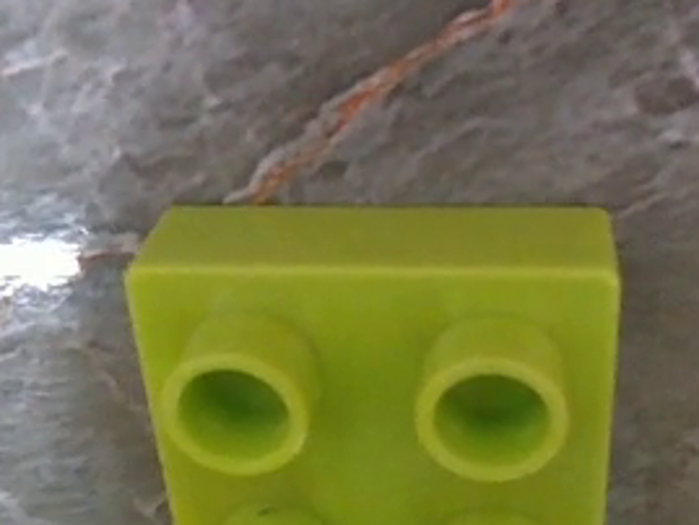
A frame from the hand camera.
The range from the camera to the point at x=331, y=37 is 2.6 inches.
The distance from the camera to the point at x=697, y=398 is 3.0 inches.
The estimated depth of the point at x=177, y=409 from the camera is 2.6 inches.
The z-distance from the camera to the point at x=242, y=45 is 2.7 inches.
